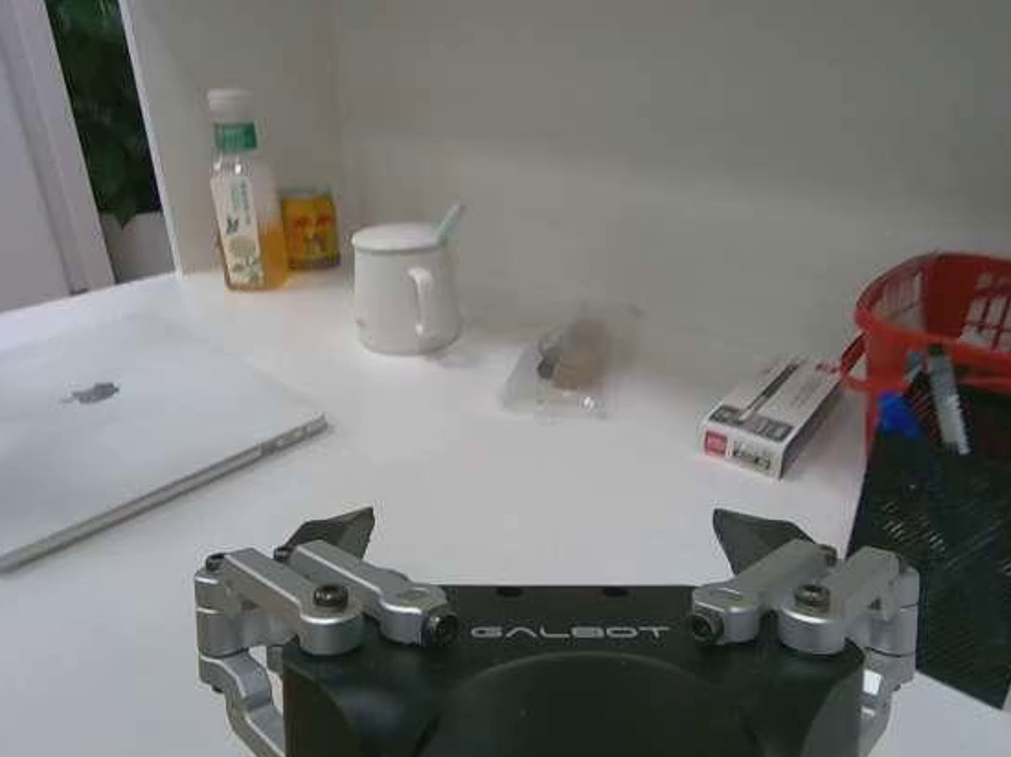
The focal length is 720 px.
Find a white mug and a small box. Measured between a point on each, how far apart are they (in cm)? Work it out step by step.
White mug: at (405, 293), depth ≈ 56.3 cm
Small box: at (765, 421), depth ≈ 44.0 cm
Offset across the image ≈ 25.5 cm
Depth offset = 56.3 − 44.0 = 12.3 cm
Total distance = √(offset across the image² + depth offset²) = √(25.5² + 12.3²) = 28.3 cm
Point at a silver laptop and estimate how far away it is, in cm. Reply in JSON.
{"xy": [67, 434], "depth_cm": 46.0}
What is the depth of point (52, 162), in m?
2.022
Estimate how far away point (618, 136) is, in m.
0.605
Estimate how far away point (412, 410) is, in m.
0.501
